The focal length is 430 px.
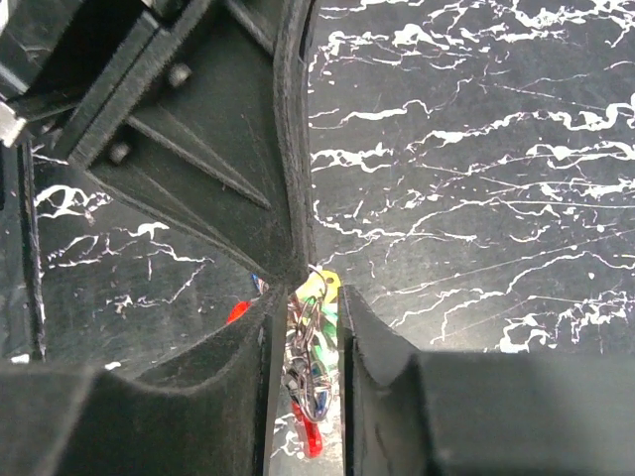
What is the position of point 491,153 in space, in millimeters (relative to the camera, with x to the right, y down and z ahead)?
(159, -77, 386)

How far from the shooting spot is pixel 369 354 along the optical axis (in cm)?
8.2

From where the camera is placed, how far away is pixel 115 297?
304mm

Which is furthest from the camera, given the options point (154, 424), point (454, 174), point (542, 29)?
point (542, 29)

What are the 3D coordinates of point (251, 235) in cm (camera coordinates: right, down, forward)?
(-2.2, -0.1, 14.3)

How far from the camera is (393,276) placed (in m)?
0.33

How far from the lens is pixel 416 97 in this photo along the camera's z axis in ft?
1.32

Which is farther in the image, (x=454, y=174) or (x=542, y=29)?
(x=542, y=29)

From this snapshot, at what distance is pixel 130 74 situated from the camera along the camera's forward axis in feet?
0.34

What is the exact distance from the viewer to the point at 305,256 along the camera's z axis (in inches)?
5.81

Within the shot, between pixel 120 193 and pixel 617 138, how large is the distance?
1.511ft

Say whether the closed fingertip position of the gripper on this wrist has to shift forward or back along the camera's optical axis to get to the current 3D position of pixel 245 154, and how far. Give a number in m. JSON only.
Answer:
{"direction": "back", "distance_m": 0.020}

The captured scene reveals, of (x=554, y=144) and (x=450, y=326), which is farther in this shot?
(x=554, y=144)

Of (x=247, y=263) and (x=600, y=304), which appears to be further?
(x=600, y=304)

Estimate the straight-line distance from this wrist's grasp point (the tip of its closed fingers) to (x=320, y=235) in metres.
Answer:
0.19

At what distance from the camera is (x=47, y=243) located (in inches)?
12.38

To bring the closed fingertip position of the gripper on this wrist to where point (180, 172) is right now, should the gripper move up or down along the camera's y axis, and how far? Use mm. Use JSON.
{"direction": "up", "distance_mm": 39}

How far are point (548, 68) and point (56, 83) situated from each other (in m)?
0.47

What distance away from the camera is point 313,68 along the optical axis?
403 millimetres

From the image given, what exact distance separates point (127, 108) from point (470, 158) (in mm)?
333

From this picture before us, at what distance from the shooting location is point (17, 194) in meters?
0.33

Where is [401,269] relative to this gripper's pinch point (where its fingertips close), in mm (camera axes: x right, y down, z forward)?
(68, 5, 184)

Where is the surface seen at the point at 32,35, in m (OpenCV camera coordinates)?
(-0.060, -0.043, 0.093)

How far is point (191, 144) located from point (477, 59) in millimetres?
397

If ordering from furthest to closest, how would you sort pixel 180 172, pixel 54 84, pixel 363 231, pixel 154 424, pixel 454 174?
1. pixel 454 174
2. pixel 363 231
3. pixel 180 172
4. pixel 54 84
5. pixel 154 424

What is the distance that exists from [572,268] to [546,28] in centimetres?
28.1

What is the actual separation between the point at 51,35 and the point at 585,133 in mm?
452
